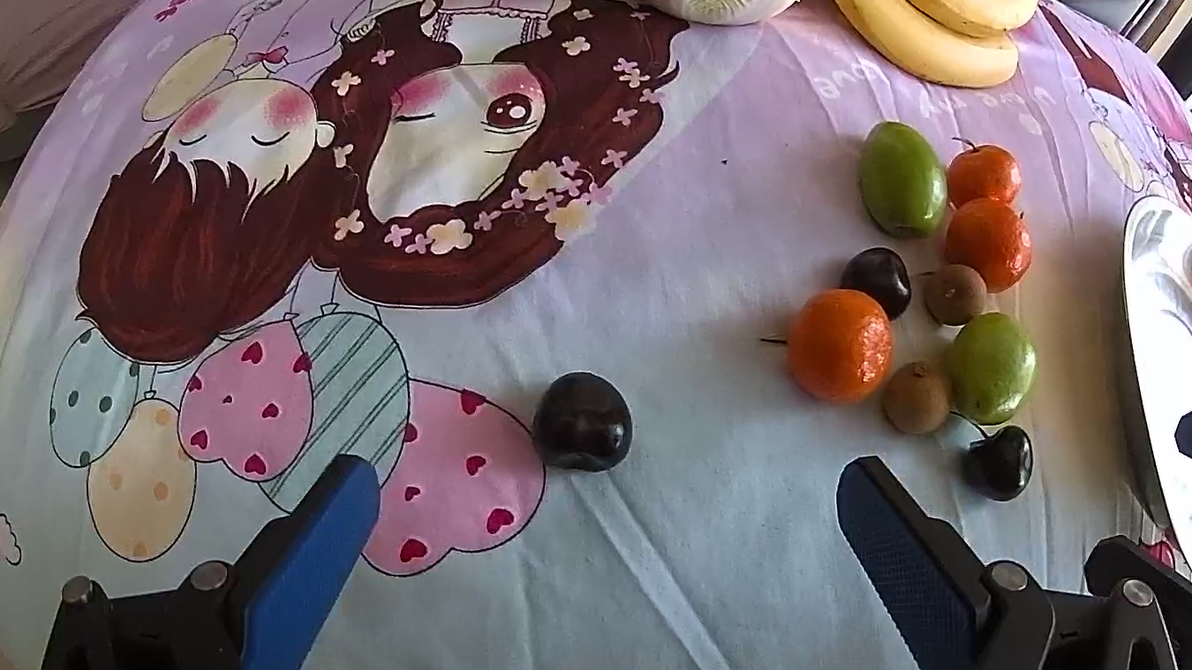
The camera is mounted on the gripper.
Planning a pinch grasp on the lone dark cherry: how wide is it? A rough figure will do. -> approximately 0.03 m
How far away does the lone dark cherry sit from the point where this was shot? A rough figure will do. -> approximately 0.15 m
